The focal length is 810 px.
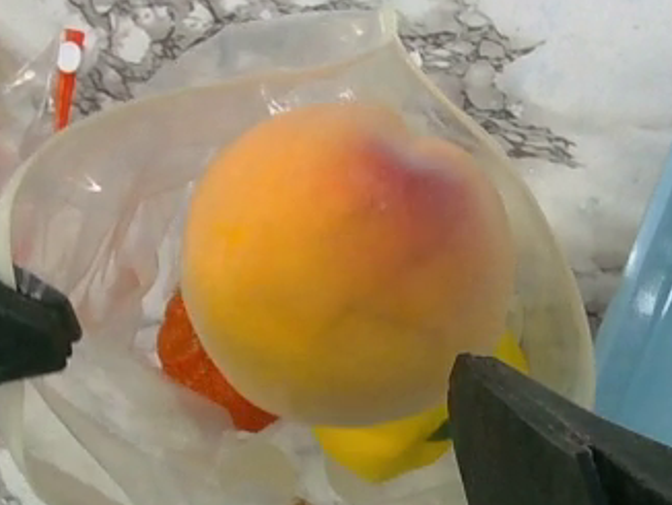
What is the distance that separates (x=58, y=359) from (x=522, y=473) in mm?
105

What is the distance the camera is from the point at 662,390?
1.112 ft

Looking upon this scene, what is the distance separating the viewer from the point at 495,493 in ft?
0.42

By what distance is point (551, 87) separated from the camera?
0.37 metres

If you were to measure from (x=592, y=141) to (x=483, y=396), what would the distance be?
0.26m

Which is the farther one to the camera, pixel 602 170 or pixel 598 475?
pixel 602 170

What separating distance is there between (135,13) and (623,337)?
0.33 meters

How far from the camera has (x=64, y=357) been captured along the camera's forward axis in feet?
0.57

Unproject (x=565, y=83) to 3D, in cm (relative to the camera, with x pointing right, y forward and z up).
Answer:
(9.9, 36.8, 7.3)

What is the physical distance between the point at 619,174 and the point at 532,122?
0.142 feet

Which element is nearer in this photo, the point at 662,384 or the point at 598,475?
the point at 598,475

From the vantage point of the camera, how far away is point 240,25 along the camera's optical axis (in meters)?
0.44

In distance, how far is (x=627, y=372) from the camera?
0.34 metres

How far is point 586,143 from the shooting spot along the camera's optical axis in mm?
362

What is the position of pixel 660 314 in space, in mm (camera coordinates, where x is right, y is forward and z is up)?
(130, 341, -25)

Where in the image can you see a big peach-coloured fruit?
(334, 258)

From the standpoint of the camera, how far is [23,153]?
0.49 metres
